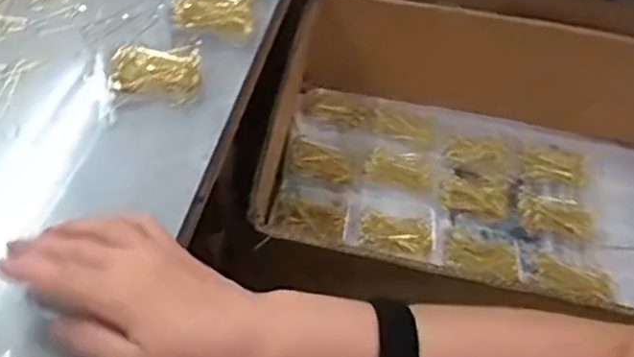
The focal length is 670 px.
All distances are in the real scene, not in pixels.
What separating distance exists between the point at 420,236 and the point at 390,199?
0.196 feet

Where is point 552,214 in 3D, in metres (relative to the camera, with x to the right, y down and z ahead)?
(0.253, 0.036, 0.792)

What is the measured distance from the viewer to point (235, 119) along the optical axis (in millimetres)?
526

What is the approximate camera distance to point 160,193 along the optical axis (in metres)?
0.475

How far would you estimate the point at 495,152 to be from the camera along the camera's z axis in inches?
32.95

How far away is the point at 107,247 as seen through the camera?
0.385 m

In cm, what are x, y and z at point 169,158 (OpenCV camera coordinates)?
(-11.0, -1.4, 49.2)

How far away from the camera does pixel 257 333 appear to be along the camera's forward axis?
14.42 inches

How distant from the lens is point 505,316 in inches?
15.95

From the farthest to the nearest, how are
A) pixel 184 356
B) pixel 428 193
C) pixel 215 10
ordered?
pixel 428 193
pixel 215 10
pixel 184 356

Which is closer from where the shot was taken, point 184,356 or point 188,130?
point 184,356

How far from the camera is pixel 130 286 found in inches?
14.17

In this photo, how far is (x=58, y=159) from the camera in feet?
1.545

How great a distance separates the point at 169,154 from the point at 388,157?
0.366 meters

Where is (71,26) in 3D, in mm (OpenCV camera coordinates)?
(-216, -133, 560)

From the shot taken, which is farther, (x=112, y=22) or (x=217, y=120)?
(x=112, y=22)

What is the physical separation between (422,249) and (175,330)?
0.425 m

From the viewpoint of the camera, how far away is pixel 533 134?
0.863 meters

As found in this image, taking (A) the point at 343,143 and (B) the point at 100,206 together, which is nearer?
(B) the point at 100,206

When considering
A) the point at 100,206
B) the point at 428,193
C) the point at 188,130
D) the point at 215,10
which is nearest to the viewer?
the point at 100,206

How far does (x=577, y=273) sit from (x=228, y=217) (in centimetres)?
37.3

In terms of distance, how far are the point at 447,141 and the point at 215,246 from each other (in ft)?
1.204

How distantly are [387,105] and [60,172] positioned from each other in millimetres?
470
